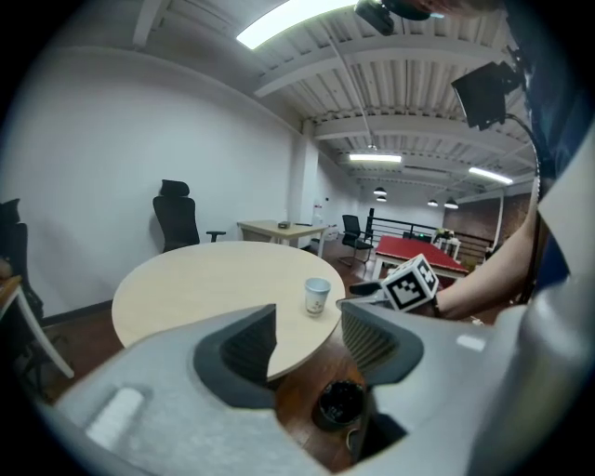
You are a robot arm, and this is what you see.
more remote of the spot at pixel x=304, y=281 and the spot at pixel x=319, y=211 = the spot at pixel x=319, y=211
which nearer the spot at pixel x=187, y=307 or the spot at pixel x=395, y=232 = the spot at pixel x=187, y=307
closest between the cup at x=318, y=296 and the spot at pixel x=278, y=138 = the cup at x=318, y=296
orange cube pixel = not in view
